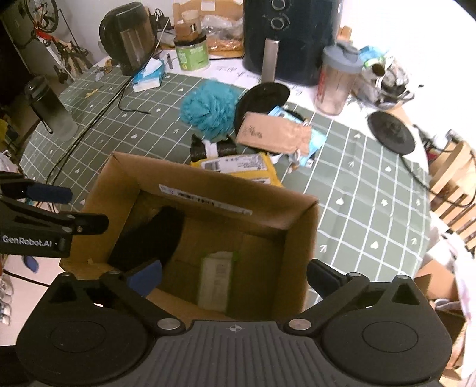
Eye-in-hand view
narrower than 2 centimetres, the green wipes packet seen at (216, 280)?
No
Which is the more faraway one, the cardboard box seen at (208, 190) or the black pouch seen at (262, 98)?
black pouch
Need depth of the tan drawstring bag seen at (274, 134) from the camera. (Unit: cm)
36.6
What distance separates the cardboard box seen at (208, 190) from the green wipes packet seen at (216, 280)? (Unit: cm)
14.2
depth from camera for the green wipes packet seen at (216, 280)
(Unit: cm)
32.2
